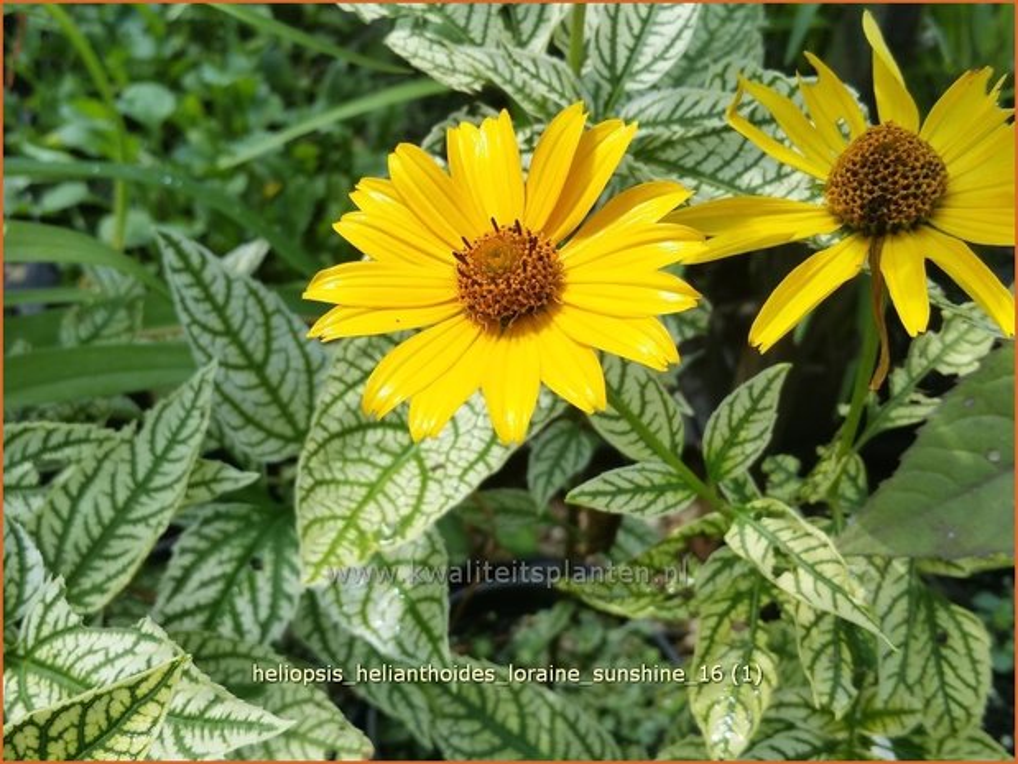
If you measured the yellow petal at 752,224 with a tape, what would you get along its longest side? -> approximately 2.8 cm
Edge to edge, how wide is the yellow petal at 752,224? -> approximately 0.8 cm
depth check: the green leaf at 122,498 vs the flower stem at 860,375, which is farther -> the green leaf
Compare the flower disc florets at 887,181 with the white-veined leaf at 379,469: which one is closer to the camera? -> the flower disc florets
Checking: how far is the yellow petal at 752,224 from my camera right now? -> approximately 27.1 cm
The white-veined leaf at 379,469 width? -> approximately 3.1 cm
